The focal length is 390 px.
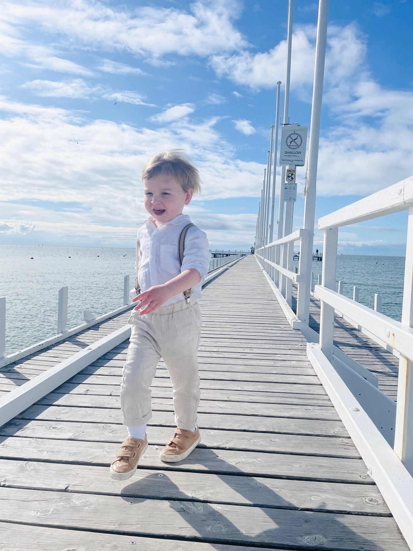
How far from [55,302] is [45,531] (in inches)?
885

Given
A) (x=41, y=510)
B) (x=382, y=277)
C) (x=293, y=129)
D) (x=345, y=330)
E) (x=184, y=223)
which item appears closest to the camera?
(x=41, y=510)

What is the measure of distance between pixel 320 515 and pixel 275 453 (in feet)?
1.51

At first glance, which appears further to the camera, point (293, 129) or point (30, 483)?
point (293, 129)

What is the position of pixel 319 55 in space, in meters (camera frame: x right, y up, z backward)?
(1.73, 3.36, -5.97)

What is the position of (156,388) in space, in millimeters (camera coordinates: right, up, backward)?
(-362, -821, -2850)

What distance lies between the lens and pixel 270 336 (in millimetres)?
4668

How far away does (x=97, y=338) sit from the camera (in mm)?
6758

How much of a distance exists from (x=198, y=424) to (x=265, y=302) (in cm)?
584

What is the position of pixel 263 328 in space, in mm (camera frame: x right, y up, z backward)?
(751, -698, -5145)

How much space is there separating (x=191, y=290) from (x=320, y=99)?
5.20 meters

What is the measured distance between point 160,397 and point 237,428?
67 cm

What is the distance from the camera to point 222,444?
79.3 inches

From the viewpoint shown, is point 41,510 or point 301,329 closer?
point 41,510

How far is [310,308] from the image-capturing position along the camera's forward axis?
30.8 feet

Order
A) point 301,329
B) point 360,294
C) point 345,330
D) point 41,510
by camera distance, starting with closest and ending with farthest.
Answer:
point 41,510 → point 301,329 → point 345,330 → point 360,294

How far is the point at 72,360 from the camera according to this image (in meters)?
3.09

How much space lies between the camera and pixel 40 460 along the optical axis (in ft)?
5.95

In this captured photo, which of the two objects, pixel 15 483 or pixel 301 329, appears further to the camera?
pixel 301 329

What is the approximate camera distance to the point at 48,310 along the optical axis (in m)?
19.3

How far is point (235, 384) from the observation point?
296cm

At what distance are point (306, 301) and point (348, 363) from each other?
953 millimetres

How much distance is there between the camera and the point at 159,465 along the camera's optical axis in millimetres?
1808
